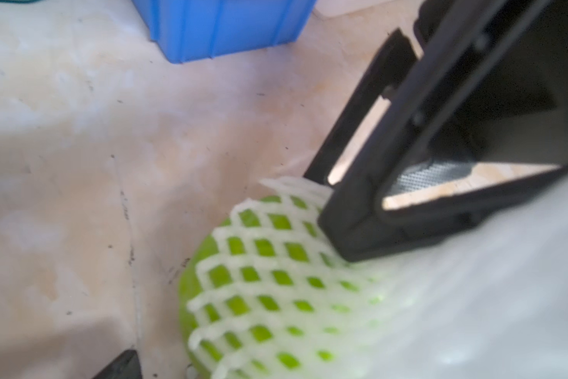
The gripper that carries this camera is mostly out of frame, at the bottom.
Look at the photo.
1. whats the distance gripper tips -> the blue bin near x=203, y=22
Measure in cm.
17.3
